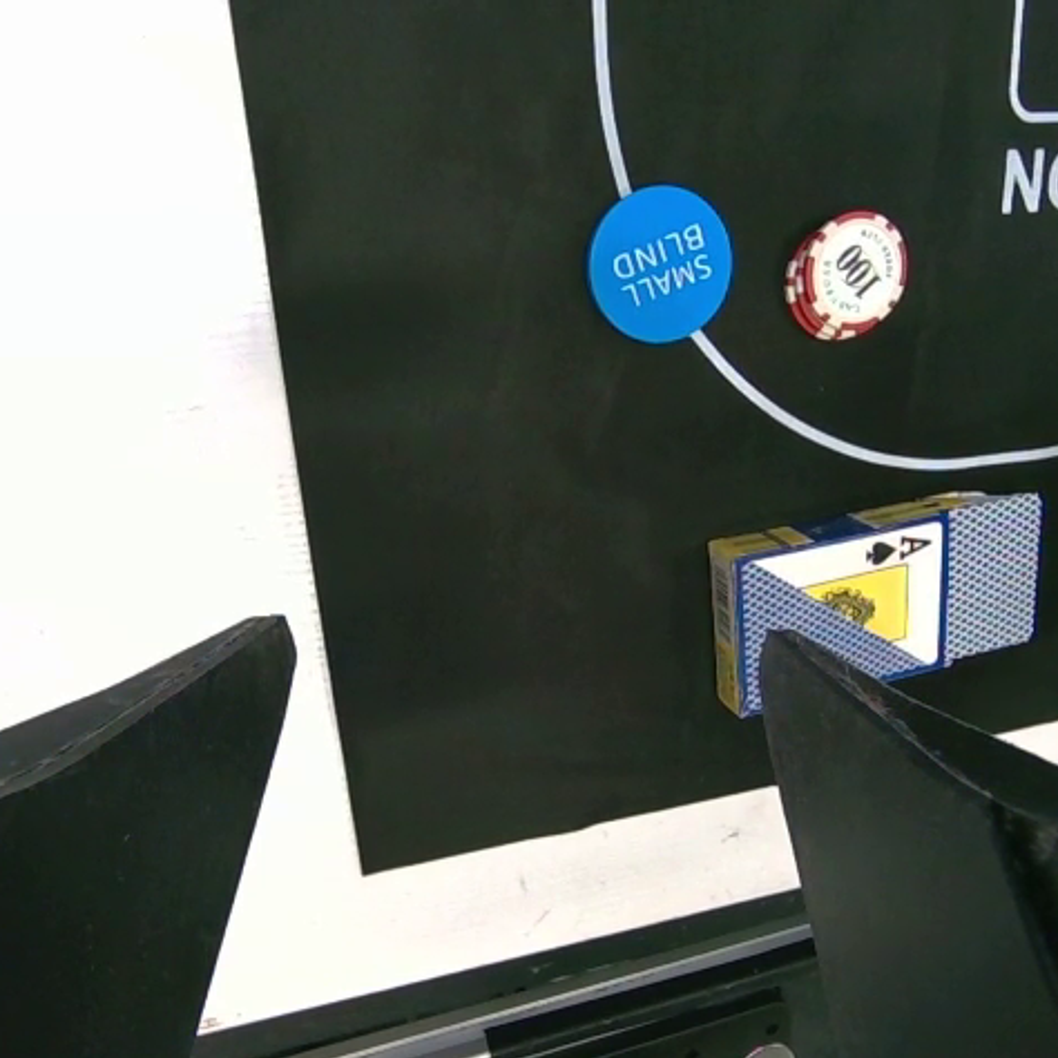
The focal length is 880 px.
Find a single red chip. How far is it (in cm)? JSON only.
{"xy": [844, 271], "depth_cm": 30.2}
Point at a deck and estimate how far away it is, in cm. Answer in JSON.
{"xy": [878, 592], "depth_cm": 33.1}
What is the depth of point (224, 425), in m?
0.274
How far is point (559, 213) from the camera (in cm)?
28.2
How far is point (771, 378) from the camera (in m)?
0.317
